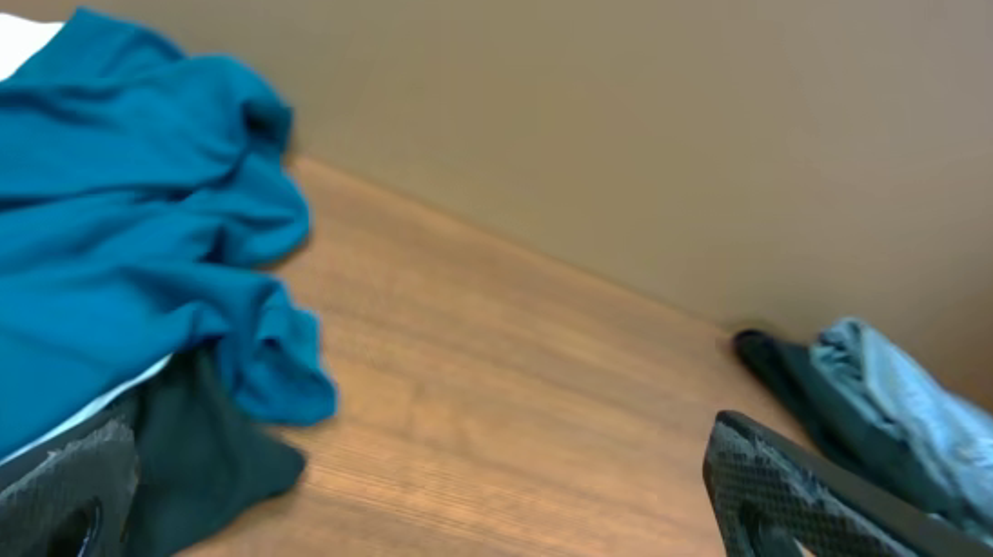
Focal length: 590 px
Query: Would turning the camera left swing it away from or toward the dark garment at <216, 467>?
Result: Toward
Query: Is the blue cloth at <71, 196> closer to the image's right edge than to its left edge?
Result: No
